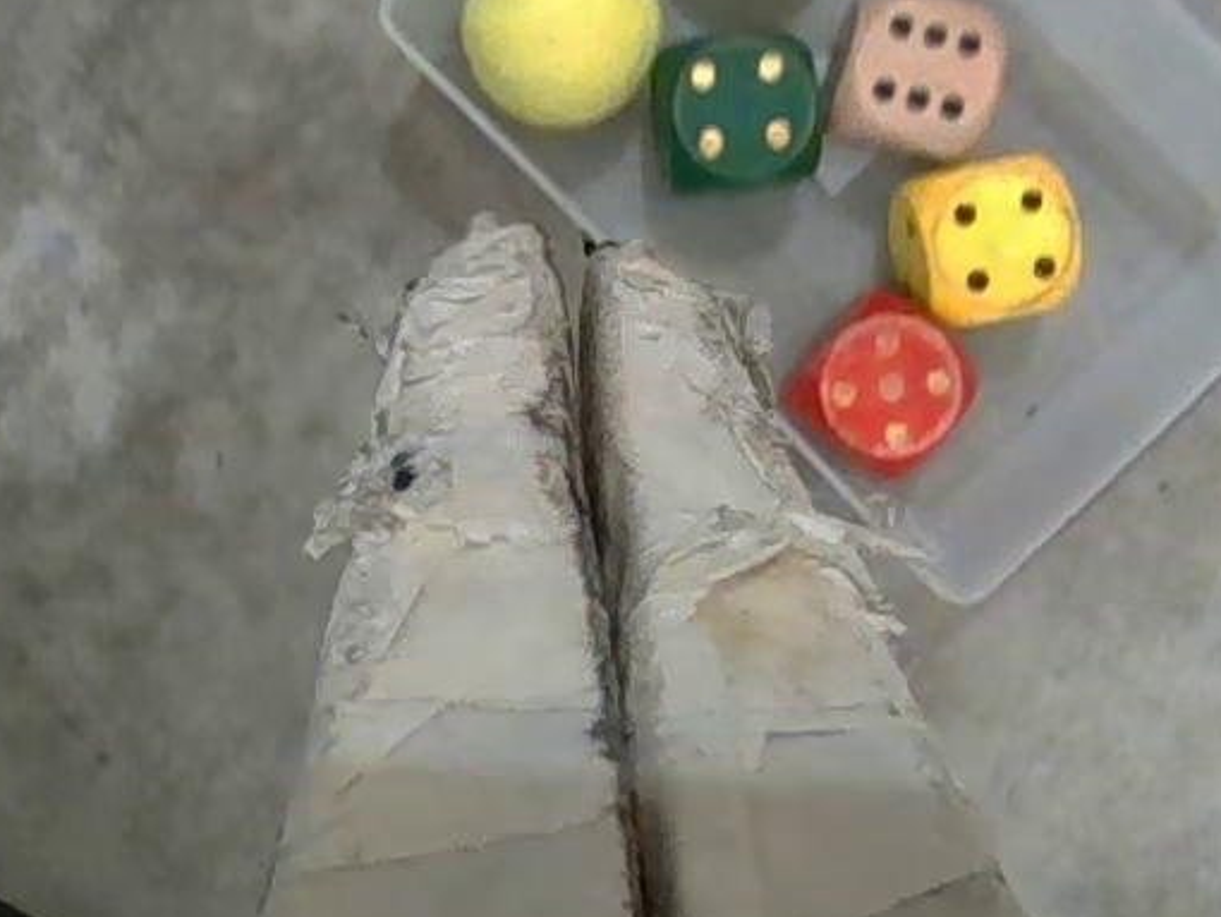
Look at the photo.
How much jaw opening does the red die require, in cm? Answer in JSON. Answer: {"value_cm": 5.0}
